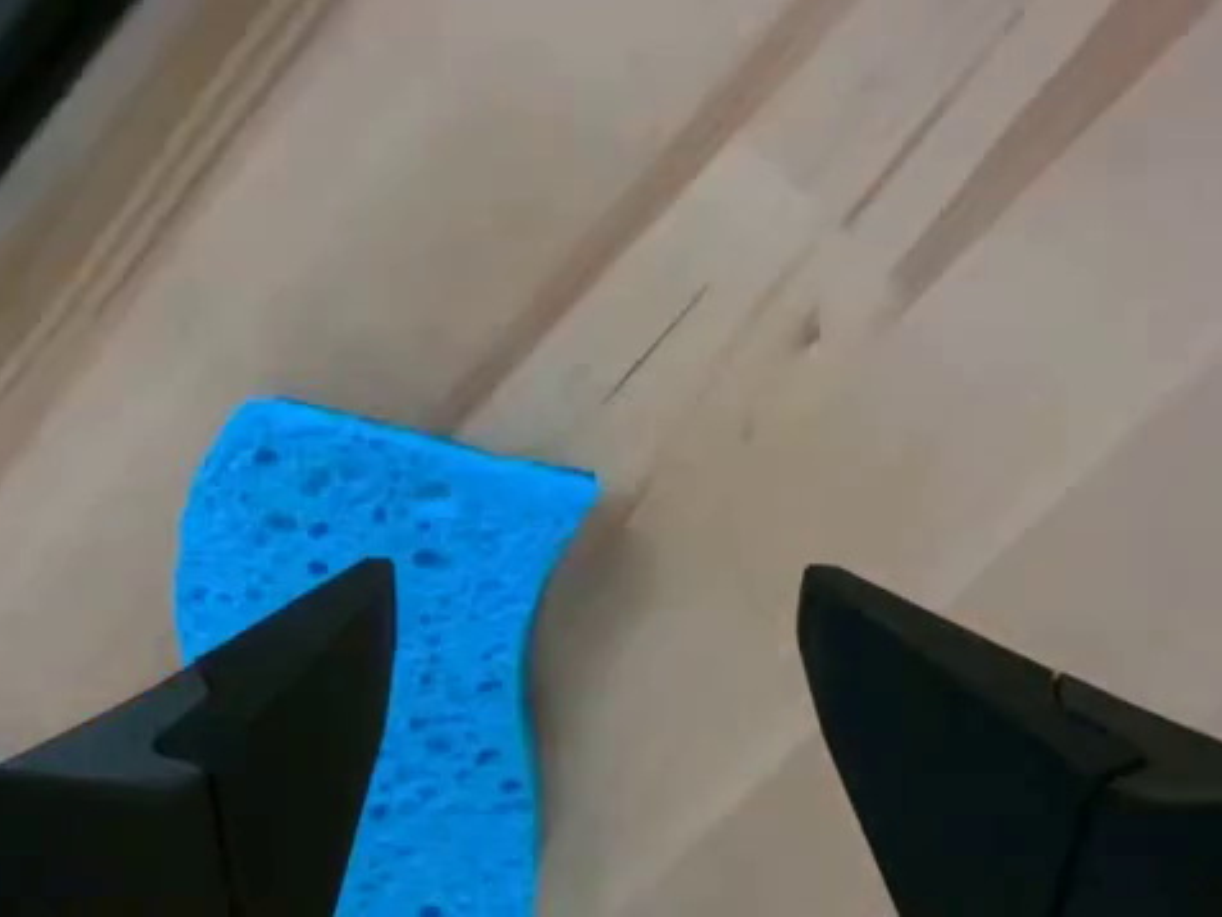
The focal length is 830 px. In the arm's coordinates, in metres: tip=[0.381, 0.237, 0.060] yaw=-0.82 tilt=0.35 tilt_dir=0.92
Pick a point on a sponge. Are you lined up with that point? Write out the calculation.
Sponge: at (452, 646)
Going straight down, the gripper lands at: (609, 566)
Gap right in the picture ~ -0.027 m
Gap up in the picture ~ -0.011 m
Picture right, in the arm's axes = (cos(yaw), sin(yaw)) = (cos(-0.82), sin(-0.82)) = (0.682, -0.731)
Picture up, in the arm's axes = (-sin(yaw), cos(yaw)) = (0.731, 0.682)
Move = gap right * picture right + gap up * picture up = -0.027 * (0.682, -0.731) + (-0.011) * (0.731, 0.682) = (-0.026, 0.012) m
Goal = tip + move = (0.381, 0.237) + (-0.026, 0.012) = (0.355, 0.249) m
Length of the move = sqrt((-0.026)**2 + 0.012**2) = 0.029 m
Lined up (within 0.02 m)? 0.029 >= 0.02, so no
